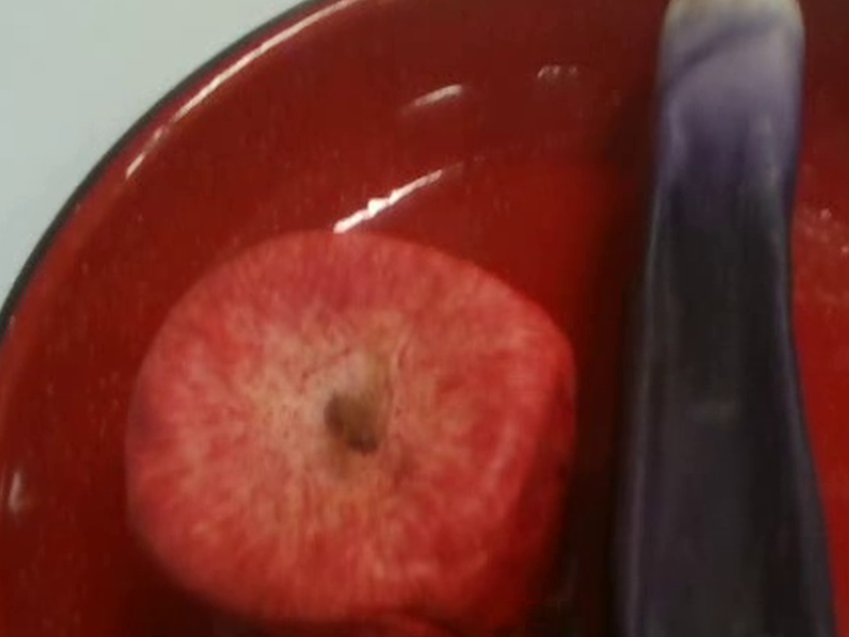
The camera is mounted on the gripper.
(1) How wide is the red apple-like fruit, so I know how far to open the claw in millimeters?
Solution: 71 mm
(2) distance camera the red apple-like fruit
(Unit: millimeters)
Solution: 180 mm
